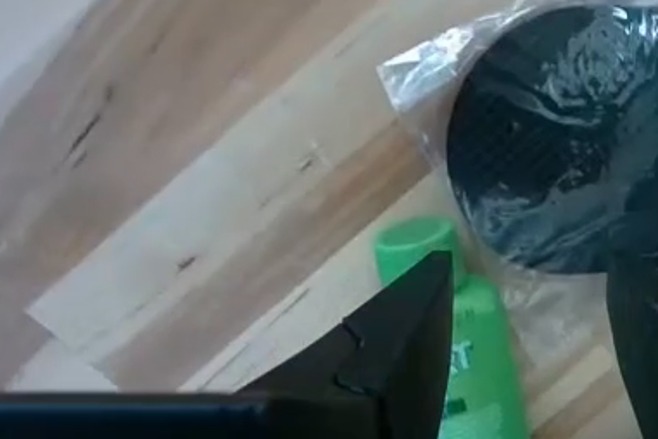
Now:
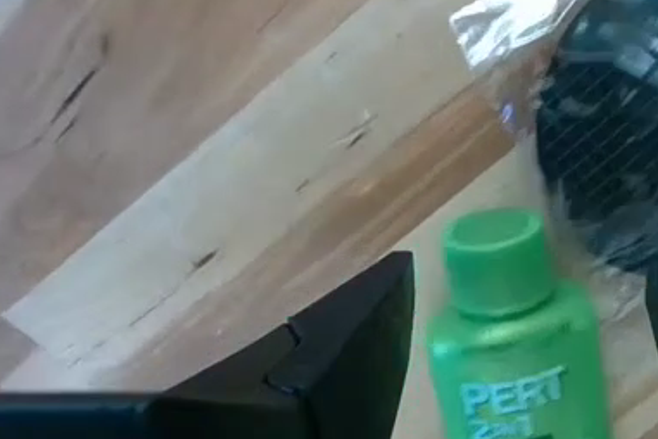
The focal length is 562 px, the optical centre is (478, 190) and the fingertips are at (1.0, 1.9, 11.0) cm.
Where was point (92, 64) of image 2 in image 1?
[98, 110]
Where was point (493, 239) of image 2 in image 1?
[411, 241]
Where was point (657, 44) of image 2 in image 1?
[540, 85]
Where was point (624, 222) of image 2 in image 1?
[522, 227]
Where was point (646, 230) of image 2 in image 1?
[542, 234]
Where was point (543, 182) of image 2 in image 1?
[455, 196]
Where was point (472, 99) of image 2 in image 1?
[397, 131]
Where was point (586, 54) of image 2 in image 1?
[485, 95]
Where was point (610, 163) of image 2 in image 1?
[508, 180]
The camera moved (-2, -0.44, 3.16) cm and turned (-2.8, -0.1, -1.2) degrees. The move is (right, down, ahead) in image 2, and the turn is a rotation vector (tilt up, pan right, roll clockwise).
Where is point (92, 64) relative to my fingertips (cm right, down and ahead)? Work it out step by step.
Same point in image 1: (98, 110)
Lens distortion: small, but the point shifts too little to triangulate reliably
Estimated depth ~ 10.9 cm
Right of the camera = (x - centre x) * depth / focal length = (92 - 478) * 10.9 / 562 = -7.5 cm
Down from the camera = (y - centre y) * depth / focal length = (64 - 190) * 10.9 / 562 = -2.4 cm
From the fingertips = (right, down, depth) - fingertips = (-7.5, -2.4, 10.9) - (1.0, 1.9, 11.0) = (-8.5, -4.3, -0.1) cm
Is that point where the fingertips would close? no
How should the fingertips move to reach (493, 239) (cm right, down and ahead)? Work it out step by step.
Same point in image 1: (411, 241)
Lens distortion: small
Without the rotation = (411, 241) rotated by (2.8, 0.1, 1.2) degrees = (411, 212)
Shift in x = 411 - 493 = -82 px
Pixels from centre = 411 - 478 = -67 px
Depth = (focal length * move right - pixels from centre * move ahead) / shift = (562 * (-2) - (-67) * 3.16) / (-82) = (-1124 - (-211.72)) / (-82) = -912.28 / (-82) = 11.1 cm
Right of the camera = (x - centre x) * depth / focal length = (493 - 478) * 11.1 / 562 = 0.3 cm
Down from the camera = (y - centre y) * depth / focal length = (239 - 190) * 11.1 / 562 = 1.0 cm
From the fingertips = (right, down, depth) - fingertips = (0.3, 1.0, 11.1) - (1.0, 1.9, 11.0) = (-0.7, -0.9, 0.1) cm
Is that point where the fingertips would close? yes
